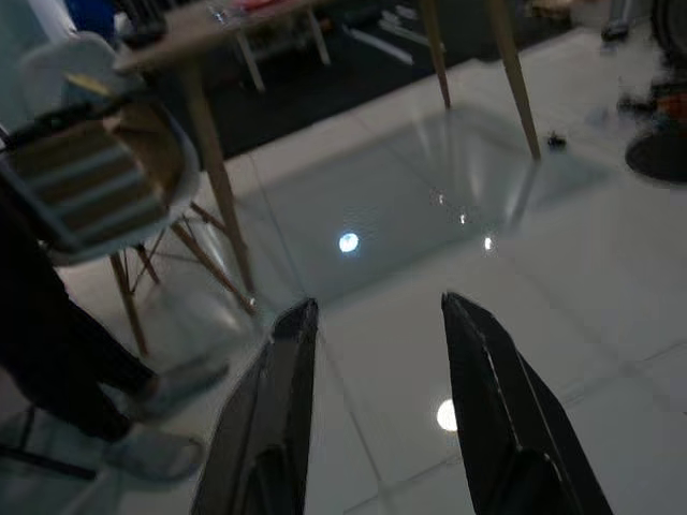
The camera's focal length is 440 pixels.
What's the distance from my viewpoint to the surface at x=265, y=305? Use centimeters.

Its depth is about 127.0cm.

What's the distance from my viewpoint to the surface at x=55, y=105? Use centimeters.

Its depth is about 105.2cm.

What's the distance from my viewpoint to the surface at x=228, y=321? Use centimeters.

Its depth is about 126.0cm.

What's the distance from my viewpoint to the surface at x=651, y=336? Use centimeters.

Its depth is about 88.8cm.

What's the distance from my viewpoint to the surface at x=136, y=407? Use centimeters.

Its depth is about 104.6cm.

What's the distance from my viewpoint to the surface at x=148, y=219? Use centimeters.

Its depth is about 95.0cm.

